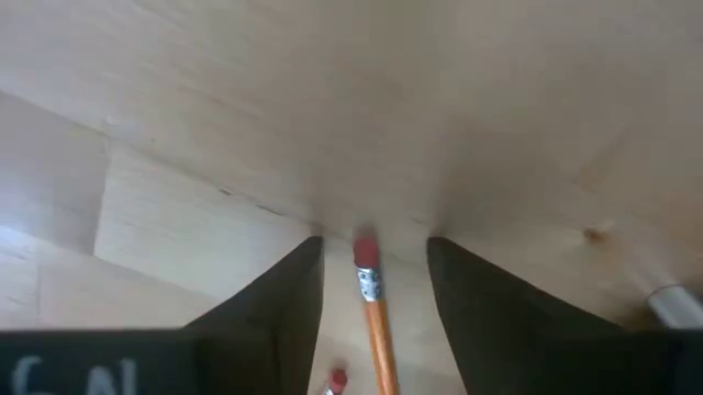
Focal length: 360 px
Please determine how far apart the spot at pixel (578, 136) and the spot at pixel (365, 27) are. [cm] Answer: About 5.5 cm.
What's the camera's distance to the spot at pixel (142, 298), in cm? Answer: About 11.5 cm.
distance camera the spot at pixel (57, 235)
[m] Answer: About 0.100 m.
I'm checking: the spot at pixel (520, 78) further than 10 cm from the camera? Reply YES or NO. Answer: NO.
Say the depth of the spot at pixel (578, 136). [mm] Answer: About 81 mm.
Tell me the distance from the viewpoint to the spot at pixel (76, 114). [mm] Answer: About 80 mm.
